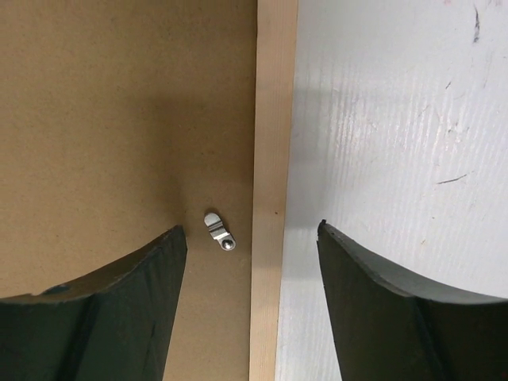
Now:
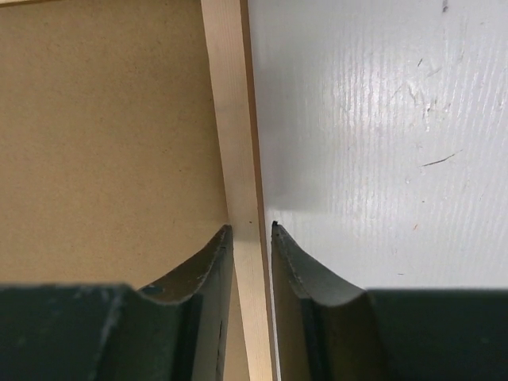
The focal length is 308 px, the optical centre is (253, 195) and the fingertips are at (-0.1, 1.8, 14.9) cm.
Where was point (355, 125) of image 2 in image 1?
[380, 139]
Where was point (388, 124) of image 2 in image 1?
[411, 141]
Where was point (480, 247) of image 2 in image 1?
[477, 264]
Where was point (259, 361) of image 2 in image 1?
[263, 370]
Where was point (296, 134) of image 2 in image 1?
[323, 142]
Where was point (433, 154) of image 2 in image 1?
[448, 173]
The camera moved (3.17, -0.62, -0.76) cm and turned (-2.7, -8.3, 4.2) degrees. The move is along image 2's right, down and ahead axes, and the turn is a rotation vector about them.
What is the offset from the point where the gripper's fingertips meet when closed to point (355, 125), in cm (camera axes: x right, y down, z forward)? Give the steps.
In image 1: (380, 139)
Lens distortion: small
Corrected for the turn = (380, 139) rotated by (2.7, 8.3, -4.2) degrees = (432, 107)
Shift in x = 432 − 355 = 77 px
Pixels from centre = 432 − 253 = 179 px
Depth = (focal length × move right − pixels from centre × move ahead) ÷ shift = (308 × 3.17 − 179 × (-0.76)) ÷ 77 = (976.36 − (-136.04)) ÷ 77 = 1112.4 ÷ 77 = 14.4 cm
Right of the camera = (x − centre x) × depth ÷ focal length = (355 − 253) × 14.4 ÷ 308 = 4.8 cm
Down from the camera = (y − centre y) × depth ÷ focal length = (125 − 195) × 14.4 ÷ 308 = -3.3 cm
Offset = (right, down, depth) − fingertips = (4.8, -3.3, 14.4) − (-0.1, 1.8, 14.9) = (4.9, -5.1, -0.5) cm
Between the fingers? no
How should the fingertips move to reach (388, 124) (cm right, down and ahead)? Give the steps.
In image 1: (411, 141)
Lens distortion: small
Corrected for the turn = (411, 141) rotated by (2.7, 8.3, -4.2) degrees = (469, 106)
Shift in x = 469 − 388 = 81 px
Pixels from centre = 469 − 253 = 216 px
Depth = (focal length × move right − pixels from centre × move ahead) ÷ shift = (308 × 3.17 − 216 × (-0.76)) ÷ 81 = (976.36 − (-164.16)) ÷ 81 = 1140.52 ÷ 81 = 14.1 cm
Right of the camera = (x − centre x) × depth ÷ focal length = (388 − 253) × 14.1 ÷ 308 = 6.2 cm
Down from the camera = (y − centre y) × depth ÷ focal length = (124 − 195) × 14.1 ÷ 308 = -3.3 cm
Offset = (right, down, depth) − fingertips = (6.2, -3.3, 14.1) − (-0.1, 1.8, 14.9) = (6.3, -5.1, -0.8) cm
Between the fingers? no
